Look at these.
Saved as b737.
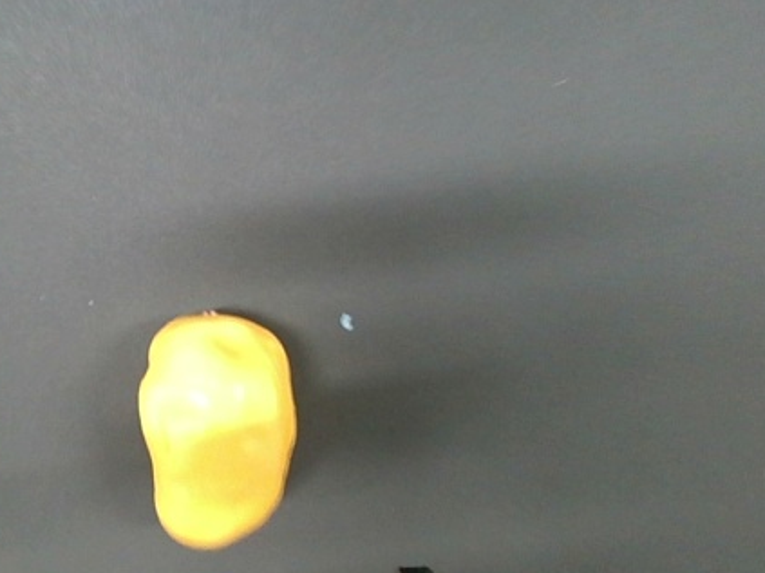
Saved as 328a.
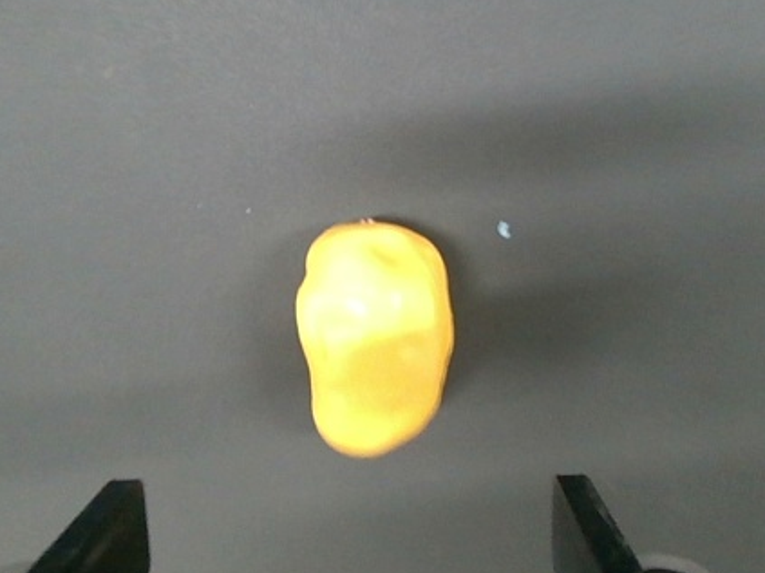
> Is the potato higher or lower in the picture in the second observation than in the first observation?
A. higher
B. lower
A. higher
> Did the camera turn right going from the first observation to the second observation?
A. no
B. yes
A. no
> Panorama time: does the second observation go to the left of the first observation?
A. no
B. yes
B. yes
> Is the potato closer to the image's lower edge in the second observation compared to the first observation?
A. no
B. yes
A. no
